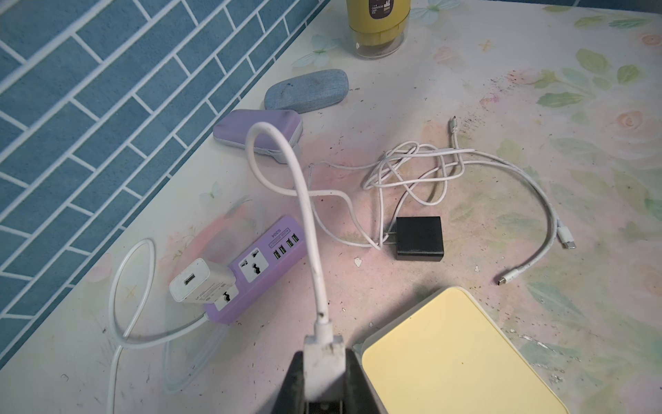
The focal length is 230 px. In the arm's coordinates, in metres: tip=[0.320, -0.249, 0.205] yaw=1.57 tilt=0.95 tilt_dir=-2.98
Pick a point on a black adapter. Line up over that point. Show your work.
Black adapter: at (419, 240)
Spot straight below the gripper: (323, 353)
Error right in the image ≈ 0.076 m
Error up in the image ≈ 0.104 m
Image right, in the arm's axes = (cos(yaw), sin(yaw)) = (cos(1.57), sin(1.57)) = (0.001, 1.000)
Image up, in the arm's axes = (-sin(yaw), cos(yaw)) = (-1.000, 0.001)
Move = error right × image right + error up × image up = 0.076 × (0.001, 1.000) + 0.104 × (-1.000, 0.001) = (-0.104, 0.076) m
Target = tip + move = (0.320, -0.249) + (-0.104, 0.076) = (0.216, -0.173) m
Length of the move = √((-0.104)² + 0.076²) = 0.129 m
Lined up already (within 0.02 m)? 0.129 ≥ 0.02, so no
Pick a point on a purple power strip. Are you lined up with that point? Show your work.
Purple power strip: at (277, 250)
Spot straight below the gripper: (323, 353)
Error right in the image ≈ -0.100 m
Error up in the image ≈ 0.106 m
Image right, in the arm's axes = (cos(yaw), sin(yaw)) = (cos(1.57), sin(1.57)) = (0.001, 1.000)
Image up, in the arm's axes = (-sin(yaw), cos(yaw)) = (-1.000, 0.001)
Move = error right × image right + error up × image up = -0.100 × (0.001, 1.000) + 0.106 × (-1.000, 0.001) = (-0.106, -0.100) m
Target = tip + move = (0.320, -0.249) + (-0.106, -0.100) = (0.214, -0.349) m
Length of the move = √((-0.106)² + (-0.100)²) = 0.146 m
Lined up (within 0.02 m)? 0.146 ≥ 0.02, so no
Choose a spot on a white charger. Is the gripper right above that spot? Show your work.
White charger: at (205, 279)
Spot straight below the gripper: (323, 353)
Error right in the image ≈ -0.155 m
Error up in the image ≈ 0.062 m
Image right, in the arm's axes = (cos(yaw), sin(yaw)) = (cos(1.57), sin(1.57)) = (0.001, 1.000)
Image up, in the arm's axes = (-sin(yaw), cos(yaw)) = (-1.000, 0.001)
Move = error right × image right + error up × image up = -0.155 × (0.001, 1.000) + 0.062 × (-1.000, 0.001) = (-0.062, -0.155) m
Target = tip + move = (0.320, -0.249) + (-0.062, -0.155) = (0.258, -0.404) m
Length of the move = √((-0.062)² + (-0.155)²) = 0.167 m
Lined up (within 0.02 m)? 0.167 ≥ 0.02, so no
